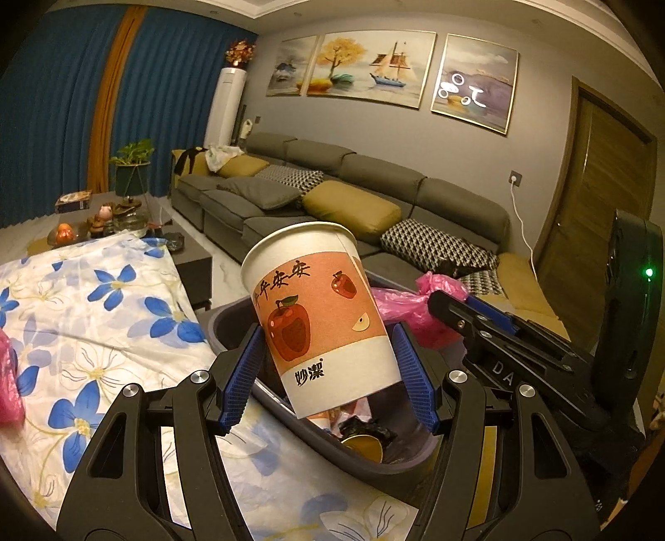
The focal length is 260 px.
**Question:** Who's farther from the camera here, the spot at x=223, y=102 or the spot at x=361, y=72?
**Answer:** The spot at x=223, y=102.

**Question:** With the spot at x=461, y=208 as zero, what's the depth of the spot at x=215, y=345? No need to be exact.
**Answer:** Around -1.2 meters.

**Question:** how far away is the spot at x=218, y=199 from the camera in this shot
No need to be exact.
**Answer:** Around 1.6 meters.

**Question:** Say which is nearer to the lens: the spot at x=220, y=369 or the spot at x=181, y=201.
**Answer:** The spot at x=220, y=369.

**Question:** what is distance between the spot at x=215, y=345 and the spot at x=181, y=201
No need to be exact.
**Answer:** Around 2.3 meters.

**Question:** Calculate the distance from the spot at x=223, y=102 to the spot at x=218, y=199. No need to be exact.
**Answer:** Around 1.7 meters.

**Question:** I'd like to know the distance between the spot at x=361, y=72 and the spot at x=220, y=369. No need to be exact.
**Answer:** Around 2.4 meters.

